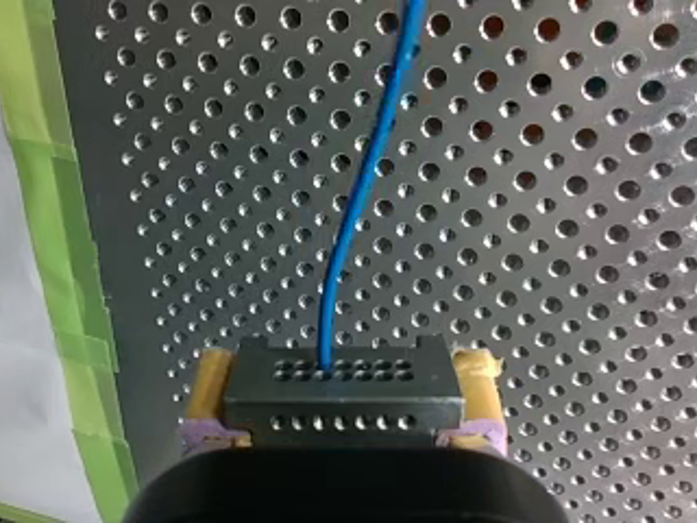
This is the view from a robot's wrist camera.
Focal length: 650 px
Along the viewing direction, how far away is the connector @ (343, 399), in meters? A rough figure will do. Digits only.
0.11
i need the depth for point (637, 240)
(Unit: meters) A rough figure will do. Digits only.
0.28
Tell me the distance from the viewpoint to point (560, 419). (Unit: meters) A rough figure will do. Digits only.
0.34
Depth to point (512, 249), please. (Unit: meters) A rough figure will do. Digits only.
0.30
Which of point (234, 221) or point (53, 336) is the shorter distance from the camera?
point (234, 221)
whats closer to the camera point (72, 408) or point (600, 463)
point (600, 463)
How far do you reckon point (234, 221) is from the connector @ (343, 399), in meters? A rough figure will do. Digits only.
0.24
